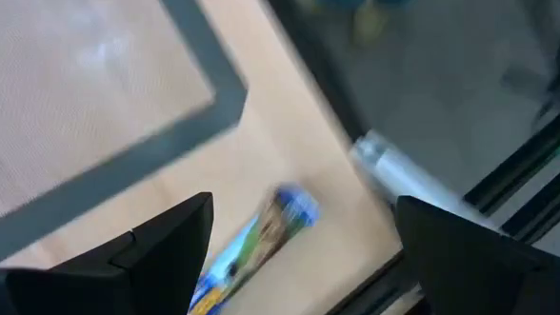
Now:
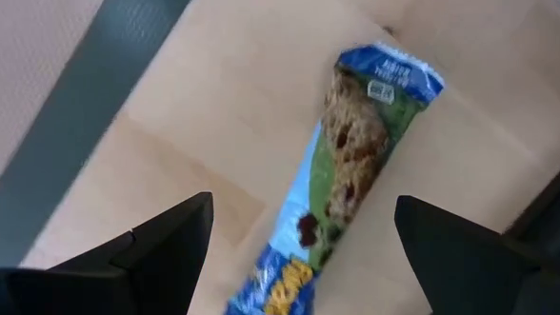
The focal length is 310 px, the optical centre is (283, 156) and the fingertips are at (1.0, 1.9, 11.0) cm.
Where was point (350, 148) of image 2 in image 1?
[267, 235]
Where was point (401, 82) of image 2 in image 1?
[301, 209]
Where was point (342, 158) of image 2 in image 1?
[263, 239]
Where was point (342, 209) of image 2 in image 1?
[252, 266]
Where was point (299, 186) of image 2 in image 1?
[233, 247]
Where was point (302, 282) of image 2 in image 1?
[217, 302]
